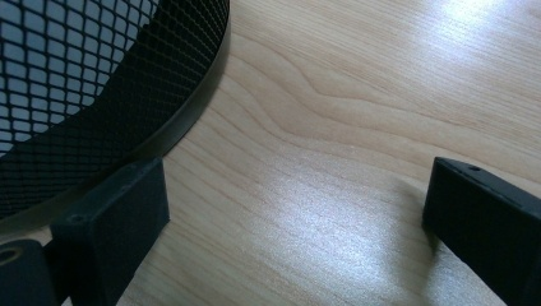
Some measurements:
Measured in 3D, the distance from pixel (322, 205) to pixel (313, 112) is 4.4 centimetres.
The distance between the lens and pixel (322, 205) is 11.6 centimetres.
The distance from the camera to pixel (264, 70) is 14.2 centimetres.
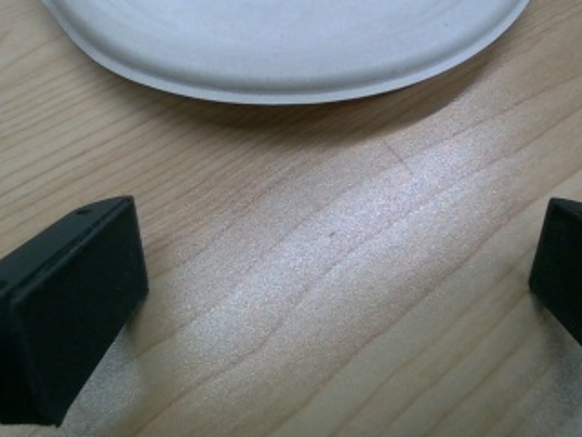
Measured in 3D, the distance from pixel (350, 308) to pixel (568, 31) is 11.7 centimetres.
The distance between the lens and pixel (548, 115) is 11.1 centimetres.
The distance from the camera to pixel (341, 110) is 11.4 centimetres.
